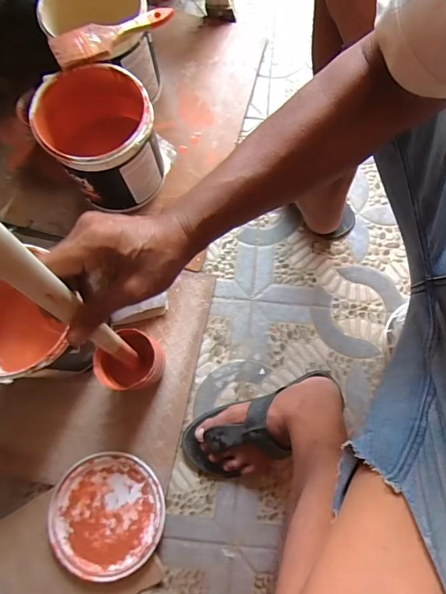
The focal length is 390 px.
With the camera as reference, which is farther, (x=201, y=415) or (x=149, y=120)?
(x=201, y=415)

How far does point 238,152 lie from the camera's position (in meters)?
0.344

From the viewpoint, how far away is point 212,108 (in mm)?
800

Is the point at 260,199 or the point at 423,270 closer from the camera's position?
the point at 260,199

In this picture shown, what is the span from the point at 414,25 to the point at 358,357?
21.52 inches

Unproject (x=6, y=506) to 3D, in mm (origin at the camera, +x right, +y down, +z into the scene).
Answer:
(-344, 333, 652)

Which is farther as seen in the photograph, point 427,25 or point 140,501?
point 140,501

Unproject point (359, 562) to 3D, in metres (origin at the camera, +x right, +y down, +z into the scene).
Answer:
(0.099, 0.192, 0.289)

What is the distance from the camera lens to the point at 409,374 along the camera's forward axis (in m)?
0.396

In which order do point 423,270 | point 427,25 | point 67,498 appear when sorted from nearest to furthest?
point 427,25 → point 423,270 → point 67,498

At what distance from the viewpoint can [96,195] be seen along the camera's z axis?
69.2cm

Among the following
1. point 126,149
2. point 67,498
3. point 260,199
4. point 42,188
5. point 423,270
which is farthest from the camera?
point 42,188

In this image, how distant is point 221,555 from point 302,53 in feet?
3.266

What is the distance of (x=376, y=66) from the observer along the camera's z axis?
0.293 meters

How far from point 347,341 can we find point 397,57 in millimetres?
516

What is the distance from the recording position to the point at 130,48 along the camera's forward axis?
65.3cm

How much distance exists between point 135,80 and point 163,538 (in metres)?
0.730

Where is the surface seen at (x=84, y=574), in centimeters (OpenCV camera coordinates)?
(-20.8, 41.7, 61.7)

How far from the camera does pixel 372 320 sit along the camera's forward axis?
2.332 feet

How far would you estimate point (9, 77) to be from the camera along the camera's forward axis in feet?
2.686

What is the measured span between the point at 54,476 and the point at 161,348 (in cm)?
25.8

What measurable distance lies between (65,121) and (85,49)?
4.75 inches

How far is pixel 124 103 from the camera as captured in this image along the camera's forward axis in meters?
0.692
